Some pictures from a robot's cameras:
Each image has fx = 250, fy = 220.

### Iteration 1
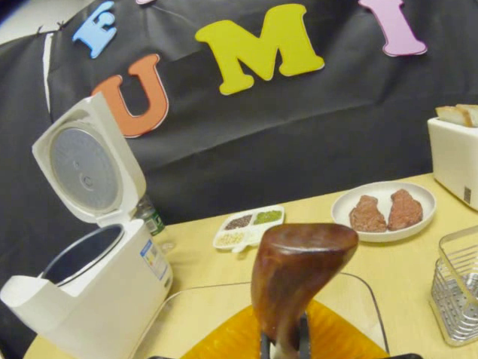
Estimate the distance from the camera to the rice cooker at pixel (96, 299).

226 millimeters


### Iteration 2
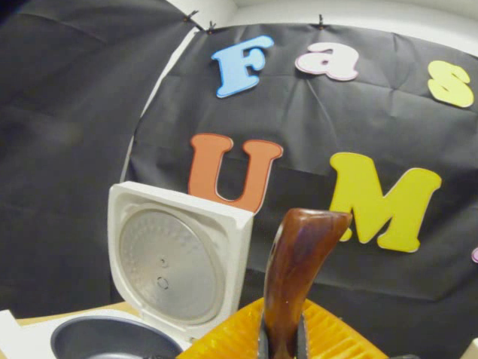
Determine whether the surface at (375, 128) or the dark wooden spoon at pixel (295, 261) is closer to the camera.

the dark wooden spoon at pixel (295, 261)

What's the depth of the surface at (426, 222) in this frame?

591 millimeters

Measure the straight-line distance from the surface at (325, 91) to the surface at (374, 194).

440 millimeters


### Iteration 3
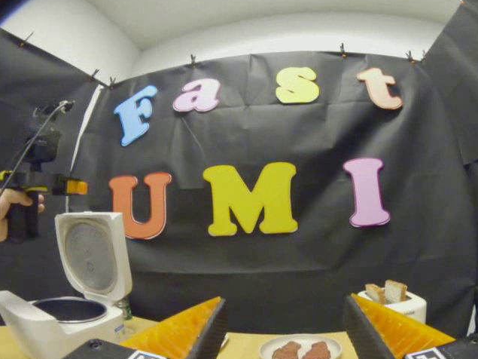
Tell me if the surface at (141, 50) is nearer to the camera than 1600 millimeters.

no

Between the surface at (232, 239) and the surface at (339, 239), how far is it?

420 millimeters


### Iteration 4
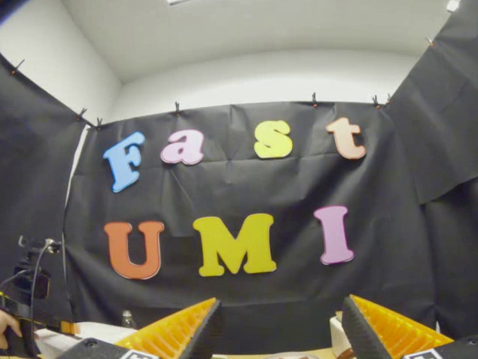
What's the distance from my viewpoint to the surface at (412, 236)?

886 millimeters

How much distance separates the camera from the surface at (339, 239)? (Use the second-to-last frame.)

832 millimeters

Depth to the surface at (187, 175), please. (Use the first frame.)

821 millimeters

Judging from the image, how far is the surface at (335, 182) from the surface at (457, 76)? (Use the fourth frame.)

884 millimeters

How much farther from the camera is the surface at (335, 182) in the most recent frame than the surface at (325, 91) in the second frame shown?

366 millimeters

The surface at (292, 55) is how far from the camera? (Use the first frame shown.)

673 millimeters

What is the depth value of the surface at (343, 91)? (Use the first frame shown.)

677 millimeters

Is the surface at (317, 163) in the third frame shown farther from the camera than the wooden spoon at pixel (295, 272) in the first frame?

yes

